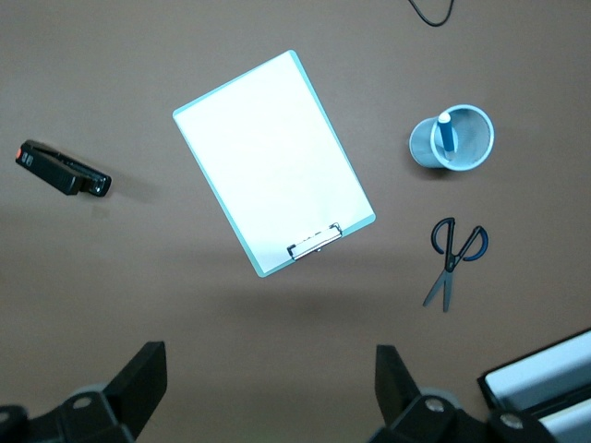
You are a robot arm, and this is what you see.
Set the gripper width for the clipboard @ column 259, row 134: how wide is it? Use a full sentence. -> The clipboard @ column 259, row 134 measures 22.2 centimetres across.
Tell me how far into the scene the blue marker sits, measured from the camera. Use a full sentence. -> Measured from the camera, the blue marker is 47.0 centimetres away.
Where along the depth axis is the clipboard @ column 259, row 134, counting from the camera? Use a full sentence. -> The picture puts the clipboard @ column 259, row 134 at a depth of 58.3 centimetres.
